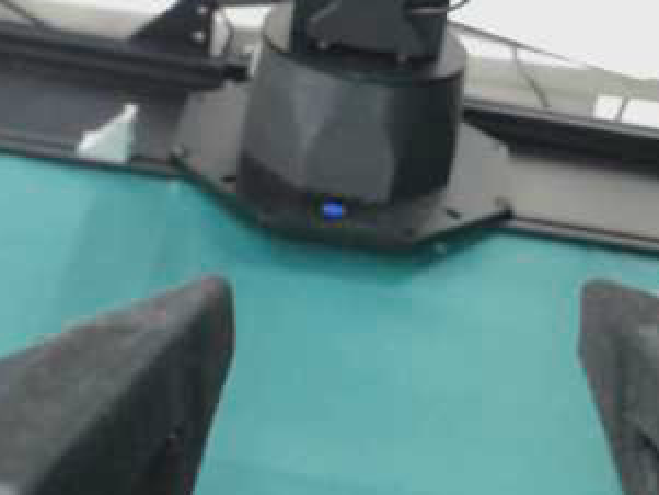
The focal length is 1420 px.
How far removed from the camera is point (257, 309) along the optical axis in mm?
721

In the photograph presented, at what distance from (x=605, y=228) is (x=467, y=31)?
0.398m

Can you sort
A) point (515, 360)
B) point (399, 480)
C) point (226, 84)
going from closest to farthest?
point (399, 480) < point (515, 360) < point (226, 84)

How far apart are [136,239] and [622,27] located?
2.120 ft

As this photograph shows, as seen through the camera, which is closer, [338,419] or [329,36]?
[338,419]

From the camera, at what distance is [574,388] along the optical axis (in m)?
0.698

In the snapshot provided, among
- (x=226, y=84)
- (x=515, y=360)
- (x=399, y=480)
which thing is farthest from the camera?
(x=226, y=84)

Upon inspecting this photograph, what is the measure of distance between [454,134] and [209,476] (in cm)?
29.7

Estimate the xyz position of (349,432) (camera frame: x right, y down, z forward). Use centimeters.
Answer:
(0.9, 8.4, 64.4)

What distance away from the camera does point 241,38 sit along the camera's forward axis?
0.998m

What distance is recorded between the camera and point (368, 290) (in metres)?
0.753

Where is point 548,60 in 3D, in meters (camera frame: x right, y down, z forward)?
(0.181, -0.155, 1.171)

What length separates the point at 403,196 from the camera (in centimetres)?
80.0

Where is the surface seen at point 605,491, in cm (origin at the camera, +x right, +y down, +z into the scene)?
(12.3, 10.9, 63.0)

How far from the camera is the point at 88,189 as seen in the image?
31.84 inches

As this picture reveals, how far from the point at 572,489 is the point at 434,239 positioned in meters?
0.195

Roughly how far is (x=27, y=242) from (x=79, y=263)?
33mm

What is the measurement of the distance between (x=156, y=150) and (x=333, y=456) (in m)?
0.282

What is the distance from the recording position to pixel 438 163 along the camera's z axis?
811 millimetres

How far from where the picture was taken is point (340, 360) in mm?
694

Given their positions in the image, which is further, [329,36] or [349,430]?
[329,36]

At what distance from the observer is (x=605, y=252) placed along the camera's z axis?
0.825 meters
